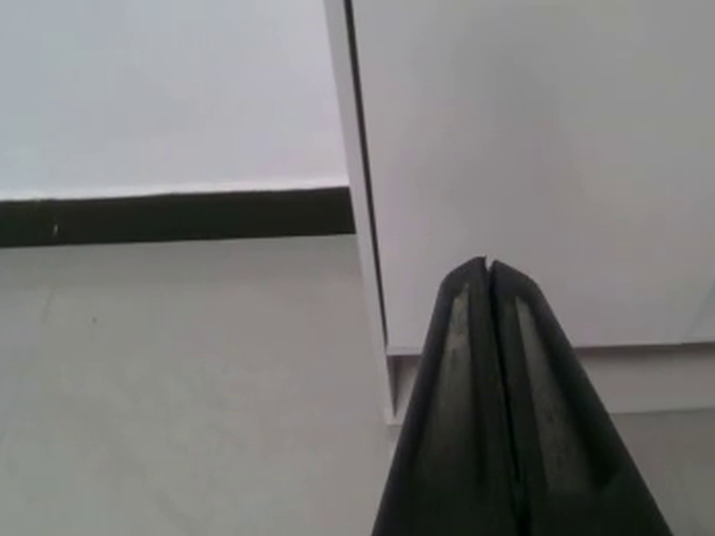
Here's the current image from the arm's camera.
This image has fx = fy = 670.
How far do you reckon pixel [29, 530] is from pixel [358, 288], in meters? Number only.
0.337
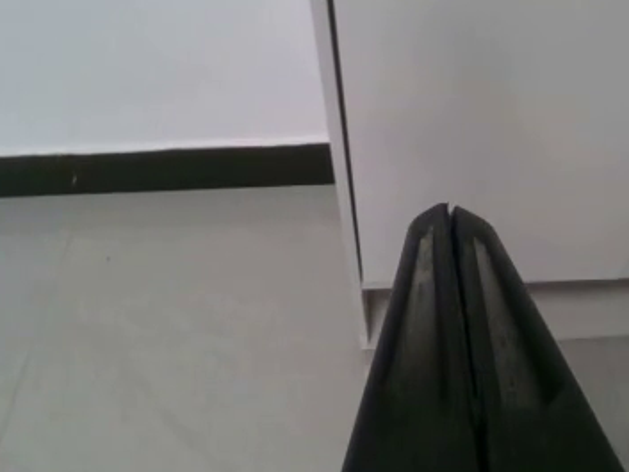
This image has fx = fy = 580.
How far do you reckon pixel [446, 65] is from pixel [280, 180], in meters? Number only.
0.403
